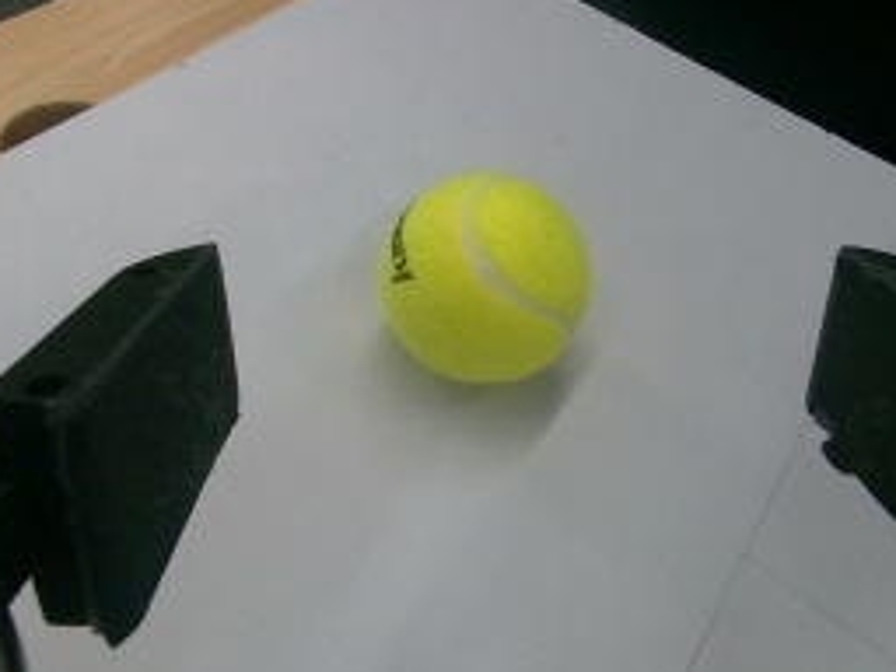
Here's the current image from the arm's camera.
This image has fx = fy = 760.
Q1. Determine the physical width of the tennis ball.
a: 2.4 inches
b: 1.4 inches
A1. a: 2.4 inches

